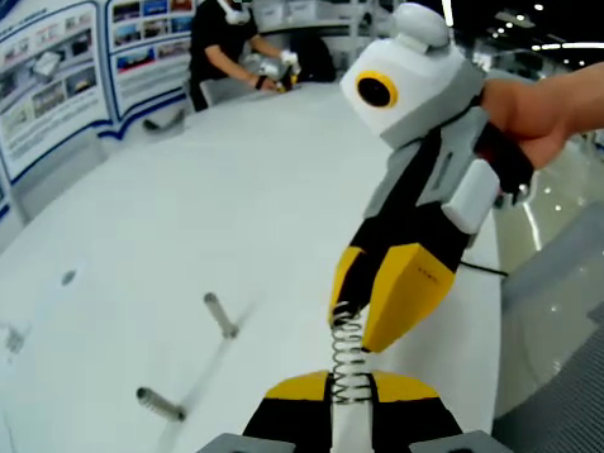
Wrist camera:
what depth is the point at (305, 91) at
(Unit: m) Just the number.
1.266
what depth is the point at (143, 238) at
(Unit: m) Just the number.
0.382
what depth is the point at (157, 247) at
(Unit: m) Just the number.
0.362
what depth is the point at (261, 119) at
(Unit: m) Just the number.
0.846
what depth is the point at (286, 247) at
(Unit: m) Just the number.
0.336
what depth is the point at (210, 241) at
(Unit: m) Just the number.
0.360
